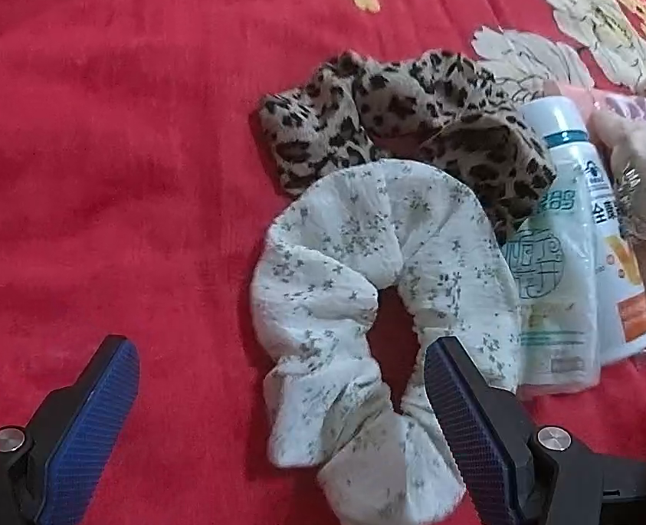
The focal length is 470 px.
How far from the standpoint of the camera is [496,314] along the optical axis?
0.143 m

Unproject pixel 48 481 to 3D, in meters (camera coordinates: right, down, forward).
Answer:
(-0.045, 0.039, 0.065)

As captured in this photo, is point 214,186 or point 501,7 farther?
point 501,7

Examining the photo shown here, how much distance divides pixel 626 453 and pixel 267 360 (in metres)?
0.160

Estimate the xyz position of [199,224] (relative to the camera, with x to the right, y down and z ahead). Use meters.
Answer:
(-0.040, -0.012, 0.151)

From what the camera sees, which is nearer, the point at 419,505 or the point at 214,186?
the point at 419,505

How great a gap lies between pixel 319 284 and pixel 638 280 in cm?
12.7

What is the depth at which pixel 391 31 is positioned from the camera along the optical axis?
21.1 centimetres

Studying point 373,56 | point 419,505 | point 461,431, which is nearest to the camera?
point 461,431

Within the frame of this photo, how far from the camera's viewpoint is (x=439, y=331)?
0.141m

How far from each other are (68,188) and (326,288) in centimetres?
9.2

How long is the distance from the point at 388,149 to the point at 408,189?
0.025 metres

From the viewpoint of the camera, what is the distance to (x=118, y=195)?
0.146m

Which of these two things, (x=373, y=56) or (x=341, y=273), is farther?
(x=373, y=56)

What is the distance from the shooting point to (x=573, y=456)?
0.241ft

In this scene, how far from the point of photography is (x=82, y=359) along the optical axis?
12.8cm

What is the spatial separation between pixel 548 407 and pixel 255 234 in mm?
129

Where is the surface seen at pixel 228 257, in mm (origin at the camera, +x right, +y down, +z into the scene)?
(-30, -2, 151)

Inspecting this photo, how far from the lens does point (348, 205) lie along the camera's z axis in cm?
14.8

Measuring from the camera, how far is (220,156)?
0.523 ft

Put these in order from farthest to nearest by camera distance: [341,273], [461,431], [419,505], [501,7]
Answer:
[501,7]
[341,273]
[419,505]
[461,431]

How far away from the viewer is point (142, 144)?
0.152 meters

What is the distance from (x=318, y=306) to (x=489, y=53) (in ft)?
0.576
